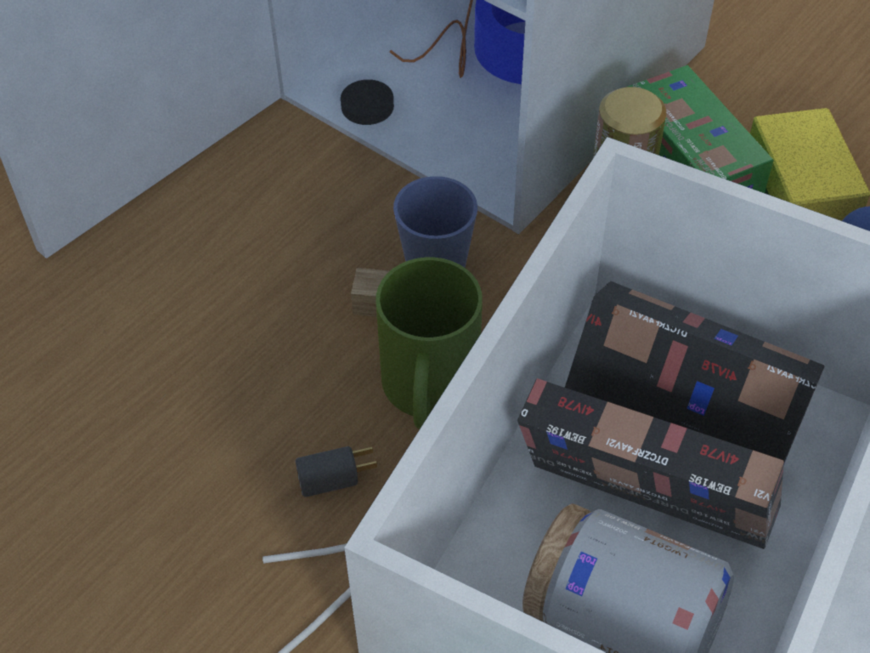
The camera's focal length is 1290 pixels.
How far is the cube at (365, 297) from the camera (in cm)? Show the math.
Physical size ≈ 3.9 cm
Opposite edges: (362, 315), (372, 269)
Size in the image = √((372 - 362)² + (315 - 269)²) = 47 px
Distance from the camera = focal length · physical size / size in the image = 1290 · 3.9 / 47 = 107.0 cm
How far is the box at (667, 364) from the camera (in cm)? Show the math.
Physical size ≈ 17.0 cm
Opposite edges: (582, 331), (802, 418)
Size in the image = √((802 - 582)² + (418 - 331)²) = 237 px
Distance from the camera = focal length · physical size / size in the image = 1290 · 17.0 / 237 = 92.5 cm
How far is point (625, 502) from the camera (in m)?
0.957
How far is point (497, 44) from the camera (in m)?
1.201
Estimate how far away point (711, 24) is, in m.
1.286
